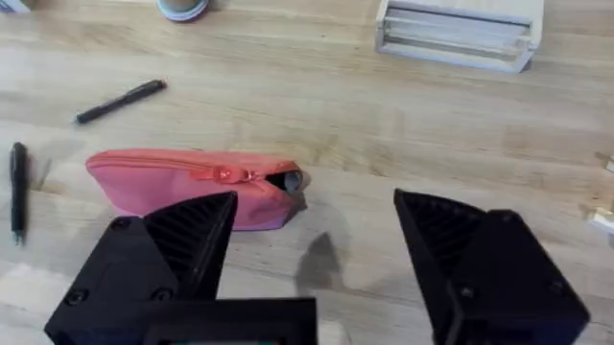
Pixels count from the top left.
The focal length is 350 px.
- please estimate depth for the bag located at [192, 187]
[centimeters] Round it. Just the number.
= 36
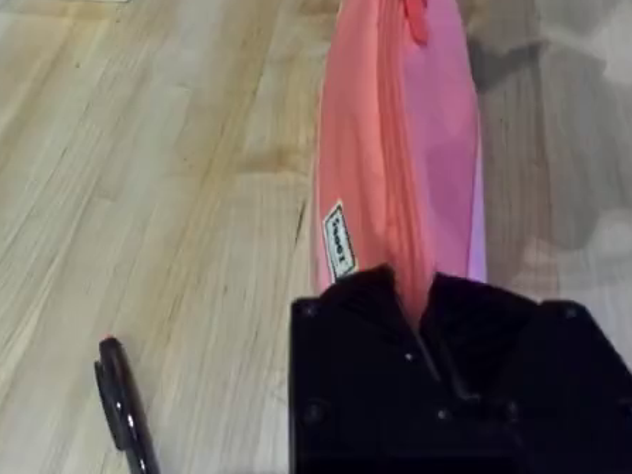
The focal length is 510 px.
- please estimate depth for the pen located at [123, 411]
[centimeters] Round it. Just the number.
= 24
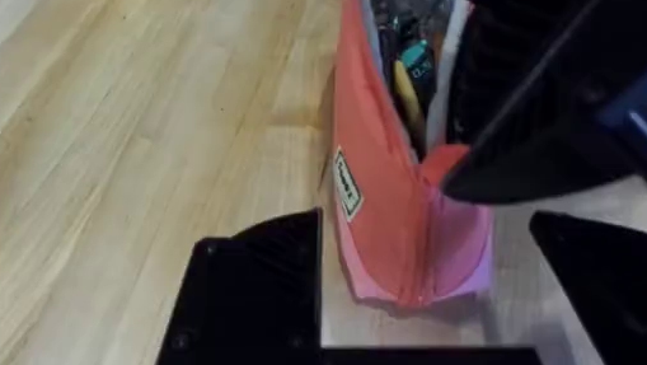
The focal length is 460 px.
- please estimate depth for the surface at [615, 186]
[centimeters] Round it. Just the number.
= 30
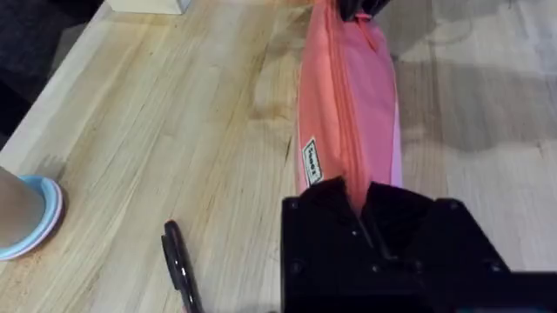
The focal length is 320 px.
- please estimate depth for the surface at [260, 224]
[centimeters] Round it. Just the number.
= 26
